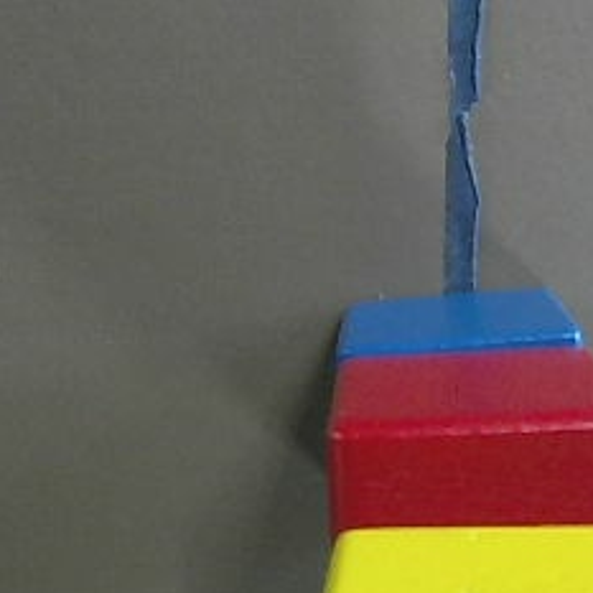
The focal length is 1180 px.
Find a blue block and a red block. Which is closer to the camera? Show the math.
Blue block: pixel (472, 319), depth ≈ 25.5 cm
Red block: pixel (467, 439), depth ≈ 19.2 cm
Compare the depths: 19.2 < 25.5
Closer: red block
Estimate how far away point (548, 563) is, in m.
0.151
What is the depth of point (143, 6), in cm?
27.6
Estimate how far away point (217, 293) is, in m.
0.282
